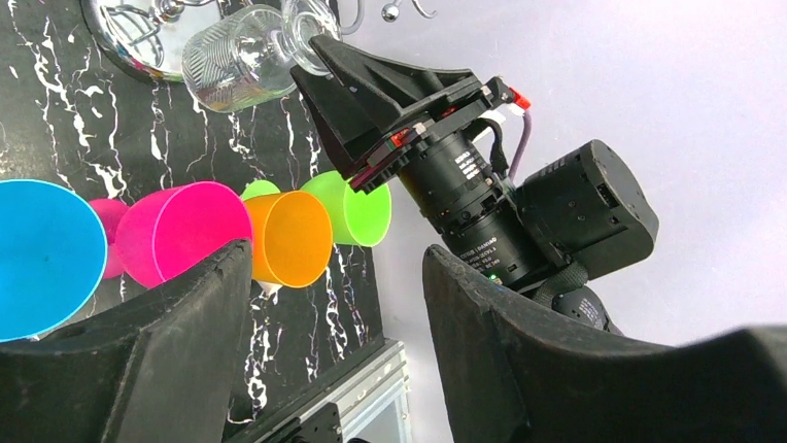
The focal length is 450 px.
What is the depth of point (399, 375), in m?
0.79
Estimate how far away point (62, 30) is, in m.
0.39
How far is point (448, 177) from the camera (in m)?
0.29
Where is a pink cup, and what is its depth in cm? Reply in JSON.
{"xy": [187, 218], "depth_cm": 35.3}
